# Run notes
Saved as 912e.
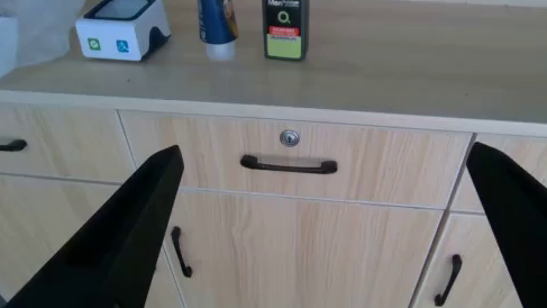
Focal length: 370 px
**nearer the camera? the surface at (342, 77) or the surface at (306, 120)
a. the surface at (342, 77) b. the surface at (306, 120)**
b. the surface at (306, 120)

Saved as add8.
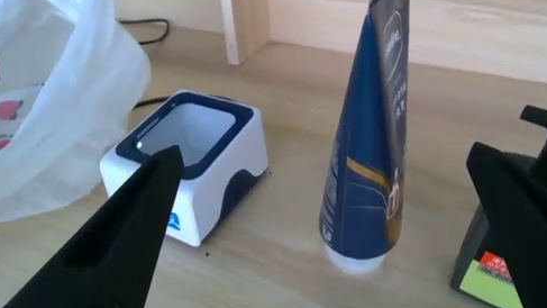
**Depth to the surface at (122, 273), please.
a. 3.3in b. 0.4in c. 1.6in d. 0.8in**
a. 3.3in

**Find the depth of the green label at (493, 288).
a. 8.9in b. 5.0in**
a. 8.9in

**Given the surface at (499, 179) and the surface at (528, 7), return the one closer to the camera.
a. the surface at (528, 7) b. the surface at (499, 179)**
b. the surface at (499, 179)

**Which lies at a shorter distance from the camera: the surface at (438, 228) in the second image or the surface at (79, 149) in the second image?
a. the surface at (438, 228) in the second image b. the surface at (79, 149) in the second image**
a. the surface at (438, 228) in the second image

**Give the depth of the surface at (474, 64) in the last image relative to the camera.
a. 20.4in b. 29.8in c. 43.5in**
a. 20.4in

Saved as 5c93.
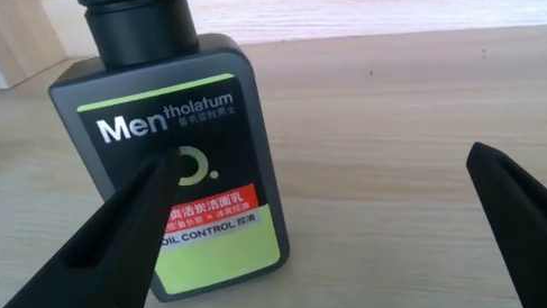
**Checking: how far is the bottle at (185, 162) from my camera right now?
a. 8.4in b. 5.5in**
b. 5.5in

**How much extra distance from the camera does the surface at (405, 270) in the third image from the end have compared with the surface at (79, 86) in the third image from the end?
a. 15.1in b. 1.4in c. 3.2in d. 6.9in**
c. 3.2in

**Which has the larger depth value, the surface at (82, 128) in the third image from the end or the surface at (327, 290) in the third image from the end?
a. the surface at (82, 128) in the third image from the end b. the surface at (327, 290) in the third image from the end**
b. the surface at (327, 290) in the third image from the end

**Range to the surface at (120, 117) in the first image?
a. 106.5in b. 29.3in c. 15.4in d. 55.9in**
c. 15.4in

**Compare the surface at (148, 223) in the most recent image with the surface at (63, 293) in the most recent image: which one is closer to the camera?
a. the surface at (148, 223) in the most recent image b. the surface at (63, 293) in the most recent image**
b. the surface at (63, 293) in the most recent image

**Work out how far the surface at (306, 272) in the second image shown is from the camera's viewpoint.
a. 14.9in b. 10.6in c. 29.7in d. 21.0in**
b. 10.6in

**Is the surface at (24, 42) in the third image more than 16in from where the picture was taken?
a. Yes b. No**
a. Yes

